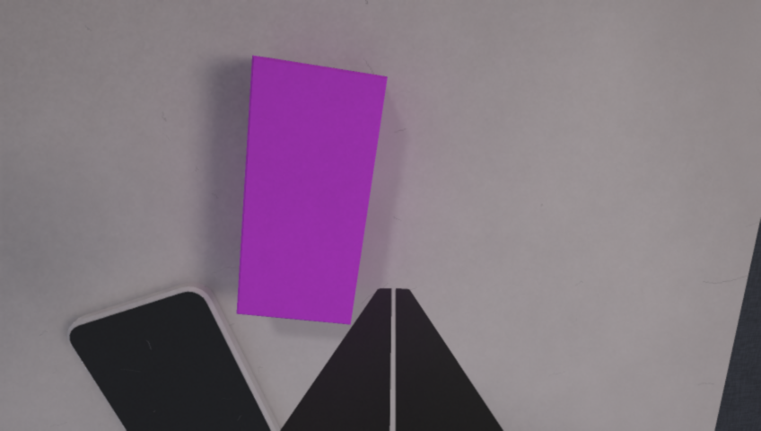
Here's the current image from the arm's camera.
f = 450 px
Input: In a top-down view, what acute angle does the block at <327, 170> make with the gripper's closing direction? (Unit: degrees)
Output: 81 deg
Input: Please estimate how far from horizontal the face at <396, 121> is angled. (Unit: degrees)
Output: 0 deg
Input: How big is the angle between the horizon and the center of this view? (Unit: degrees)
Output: 71 deg
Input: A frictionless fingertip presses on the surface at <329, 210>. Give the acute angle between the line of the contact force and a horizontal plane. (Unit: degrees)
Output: 90 deg
